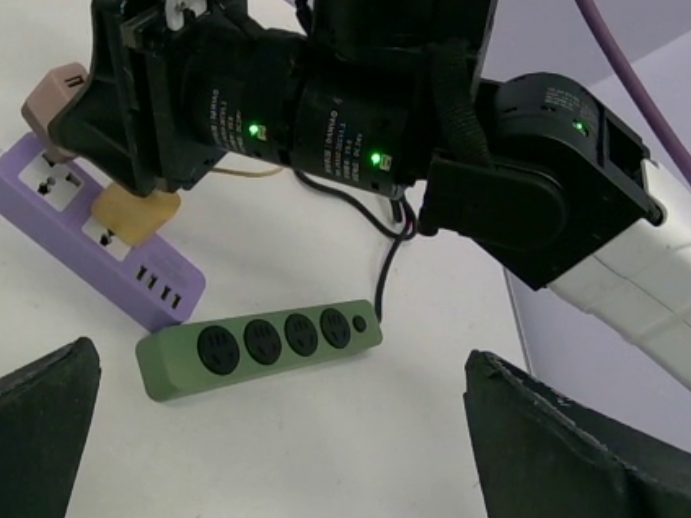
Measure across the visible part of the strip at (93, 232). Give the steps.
Actual size ≈ 15.8 cm
Edges: (0, 158), (193, 311)
Size in the image = √((193 − 0)² + (311 − 158)²) = 246 px
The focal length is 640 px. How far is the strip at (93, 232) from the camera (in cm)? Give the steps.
Distance from the camera = focal length × actual size / size in the image = 640 × 15.8 / 246 = 41.1 cm
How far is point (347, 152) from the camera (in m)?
0.268
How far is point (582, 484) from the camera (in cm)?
8.7
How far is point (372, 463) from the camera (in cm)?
57.5
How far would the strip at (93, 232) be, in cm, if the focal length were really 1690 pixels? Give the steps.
Distance from the camera = focal length × actual size / size in the image = 1690 × 15.8 / 246 = 108.5 cm
